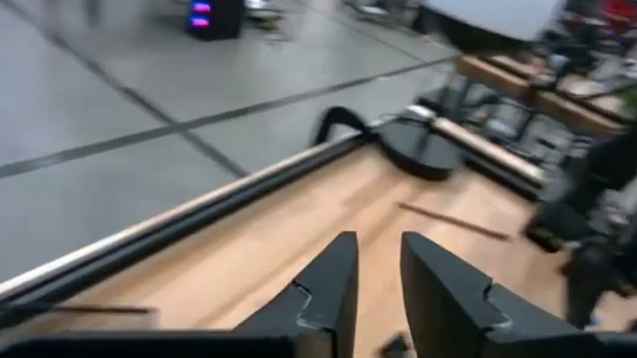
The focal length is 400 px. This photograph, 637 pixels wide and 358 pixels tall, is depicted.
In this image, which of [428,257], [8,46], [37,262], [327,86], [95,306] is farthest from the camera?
[327,86]

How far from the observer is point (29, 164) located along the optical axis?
1.774 metres

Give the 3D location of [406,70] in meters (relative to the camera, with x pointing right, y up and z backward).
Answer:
(0.981, 1.212, -4.433)

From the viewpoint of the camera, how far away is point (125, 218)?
5.465 ft

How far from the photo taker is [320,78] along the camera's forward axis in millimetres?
3538

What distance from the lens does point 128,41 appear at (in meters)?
3.089

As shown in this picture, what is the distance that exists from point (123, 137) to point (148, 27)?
1.713m

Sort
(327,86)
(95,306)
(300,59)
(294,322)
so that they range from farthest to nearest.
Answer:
1. (300,59)
2. (327,86)
3. (95,306)
4. (294,322)

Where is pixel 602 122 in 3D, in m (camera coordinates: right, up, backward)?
(1.053, 0.210, -1.406)

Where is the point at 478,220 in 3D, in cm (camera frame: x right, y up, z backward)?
(25.4, -6.6, -62.1)

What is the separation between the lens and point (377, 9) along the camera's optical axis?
5684 millimetres

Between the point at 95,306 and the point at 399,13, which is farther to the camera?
the point at 399,13

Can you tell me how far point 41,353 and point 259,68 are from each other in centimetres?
347.6

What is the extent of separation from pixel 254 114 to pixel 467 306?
8.835 ft

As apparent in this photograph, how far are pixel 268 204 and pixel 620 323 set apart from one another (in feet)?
1.617

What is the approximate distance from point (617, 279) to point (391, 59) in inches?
184.71

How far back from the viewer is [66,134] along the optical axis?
2.008m

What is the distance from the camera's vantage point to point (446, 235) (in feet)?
1.861

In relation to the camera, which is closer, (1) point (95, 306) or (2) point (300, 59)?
(1) point (95, 306)

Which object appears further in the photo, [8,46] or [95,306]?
[8,46]

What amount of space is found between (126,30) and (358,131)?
10.354 ft

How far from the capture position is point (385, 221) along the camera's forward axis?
556 millimetres

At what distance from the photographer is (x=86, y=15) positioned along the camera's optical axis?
324.6 centimetres
